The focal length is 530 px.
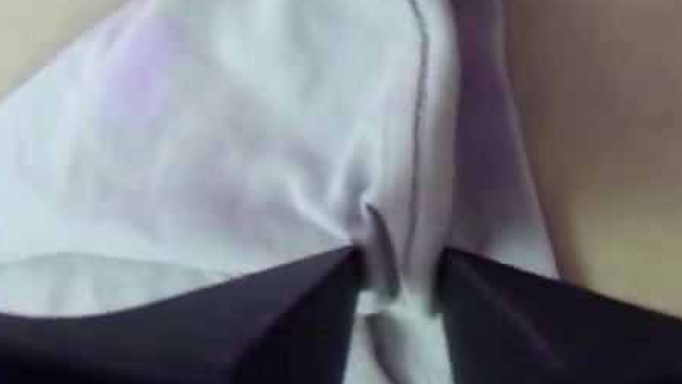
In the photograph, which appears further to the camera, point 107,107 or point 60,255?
point 60,255

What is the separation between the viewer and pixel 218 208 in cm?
15.0

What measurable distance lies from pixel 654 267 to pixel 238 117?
0.115 meters

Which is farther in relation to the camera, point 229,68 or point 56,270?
point 56,270

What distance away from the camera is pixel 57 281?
0.230m

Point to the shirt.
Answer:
[405,64]

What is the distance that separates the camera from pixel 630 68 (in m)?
0.105

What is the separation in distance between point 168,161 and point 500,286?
11.9 centimetres

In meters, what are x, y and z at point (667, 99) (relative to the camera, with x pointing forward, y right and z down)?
(0.101, 0.073, -0.019)

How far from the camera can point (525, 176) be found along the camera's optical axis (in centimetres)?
11.7

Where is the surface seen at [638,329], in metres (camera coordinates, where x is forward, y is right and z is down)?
(0.053, 0.033, 0.017)

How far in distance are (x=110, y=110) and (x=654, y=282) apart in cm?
17.8

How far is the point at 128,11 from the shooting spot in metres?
0.184

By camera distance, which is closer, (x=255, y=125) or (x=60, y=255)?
(x=255, y=125)

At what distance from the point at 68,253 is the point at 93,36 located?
3.80 inches

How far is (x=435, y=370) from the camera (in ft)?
0.412

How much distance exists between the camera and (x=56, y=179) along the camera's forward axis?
7.98 inches

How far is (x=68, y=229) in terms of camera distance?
0.675 ft
